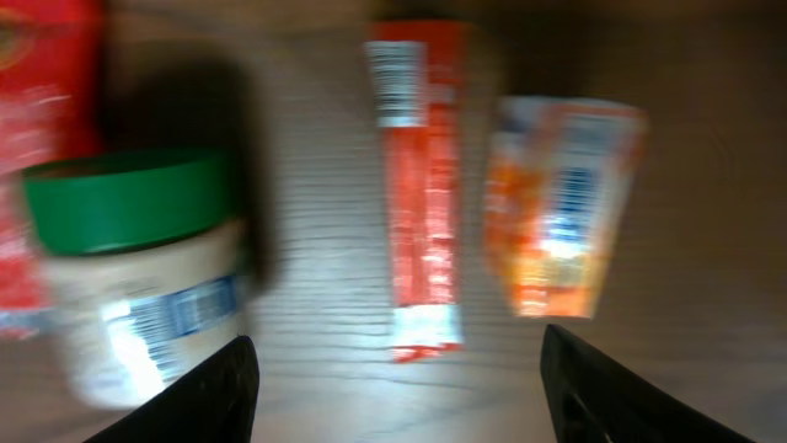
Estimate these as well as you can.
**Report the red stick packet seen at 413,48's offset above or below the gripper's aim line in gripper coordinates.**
up by 6.7 centimetres

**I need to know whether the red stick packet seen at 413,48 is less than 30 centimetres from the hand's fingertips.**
yes

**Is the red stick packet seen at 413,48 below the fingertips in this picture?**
no

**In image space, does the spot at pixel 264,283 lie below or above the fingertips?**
above

